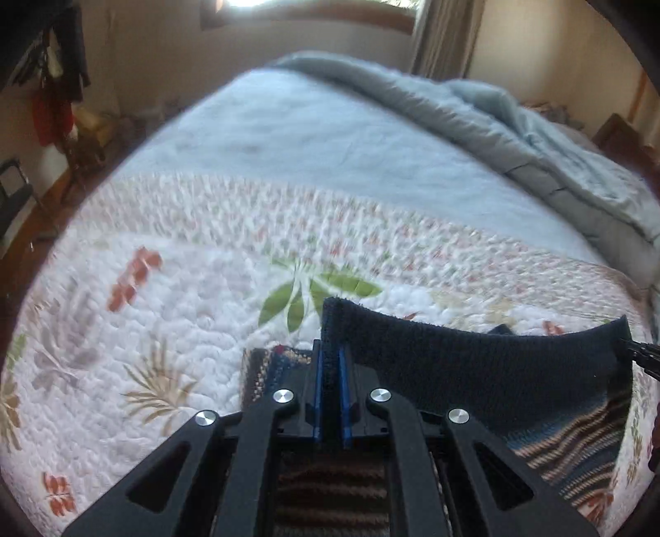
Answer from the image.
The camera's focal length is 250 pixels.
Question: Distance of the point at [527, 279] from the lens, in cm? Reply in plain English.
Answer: The distance from the camera to the point at [527, 279] is 32.3 cm.

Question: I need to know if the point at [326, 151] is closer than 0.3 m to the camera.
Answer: no

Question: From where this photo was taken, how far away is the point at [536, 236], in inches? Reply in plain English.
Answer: Relative to the camera, the point at [536, 236] sits at a depth of 15.8 in.

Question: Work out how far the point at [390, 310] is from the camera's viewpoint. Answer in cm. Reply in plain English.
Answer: From the lens, the point at [390, 310] is about 26.6 cm away.

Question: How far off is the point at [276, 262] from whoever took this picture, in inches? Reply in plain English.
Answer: The distance between the lens and the point at [276, 262] is 11.0 in.

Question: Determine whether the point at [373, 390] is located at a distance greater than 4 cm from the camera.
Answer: yes

